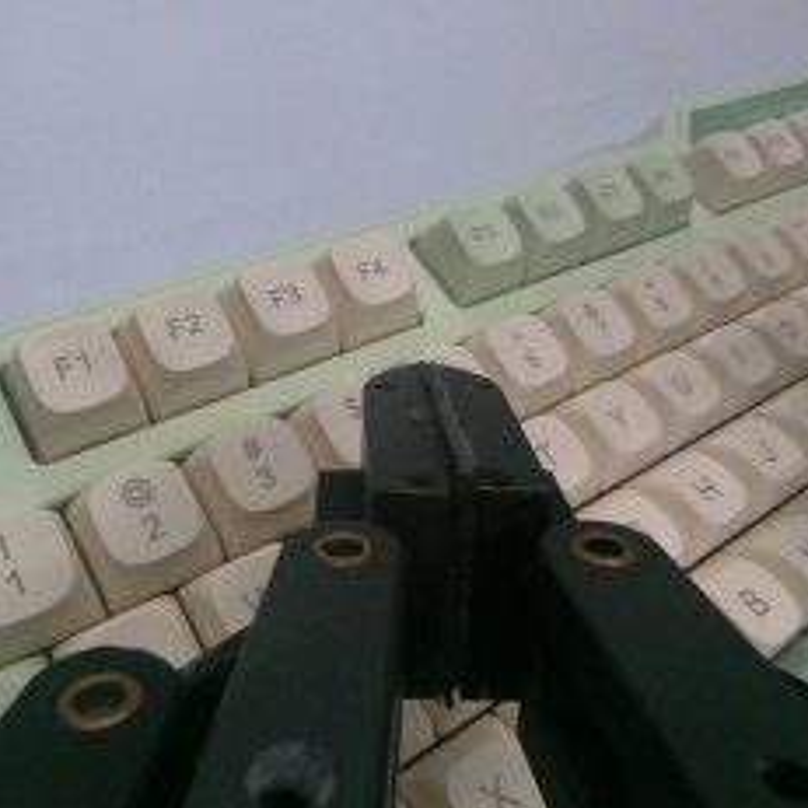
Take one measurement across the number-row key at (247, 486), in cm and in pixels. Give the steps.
Real size ≈ 1.6 cm
Opposite edges: (207, 507), (304, 458)
Size in pixels = √((304 - 207)² + (507 - 458)²) = 109 px
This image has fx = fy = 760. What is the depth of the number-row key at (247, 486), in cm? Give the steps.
Distance = focal length · real size / size in pixels = 760 · 1.6 / 109 = 11.2 cm
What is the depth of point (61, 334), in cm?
11.8
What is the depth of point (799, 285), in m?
0.180
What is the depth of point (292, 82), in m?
0.246
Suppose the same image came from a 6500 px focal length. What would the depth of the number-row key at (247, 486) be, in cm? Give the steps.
Distance = focal length · real size / size in pixels = 6500 · 1.6 / 109 = 95.4 cm
